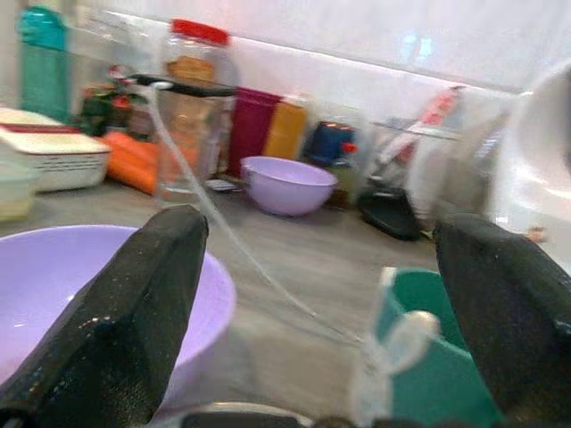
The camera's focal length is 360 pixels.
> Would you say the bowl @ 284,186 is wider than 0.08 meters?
Yes
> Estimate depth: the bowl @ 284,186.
0.483 meters
